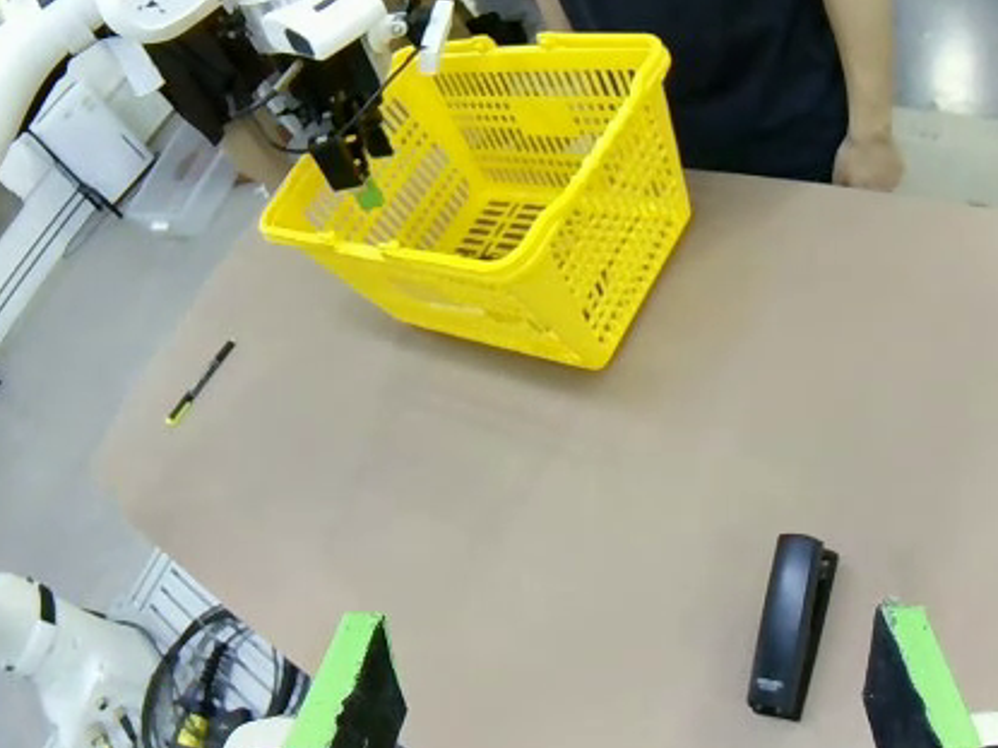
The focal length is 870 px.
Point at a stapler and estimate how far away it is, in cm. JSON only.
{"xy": [787, 624], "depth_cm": 52.4}
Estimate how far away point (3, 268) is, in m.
3.614
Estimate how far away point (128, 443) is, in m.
1.011
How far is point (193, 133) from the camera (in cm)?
352.4
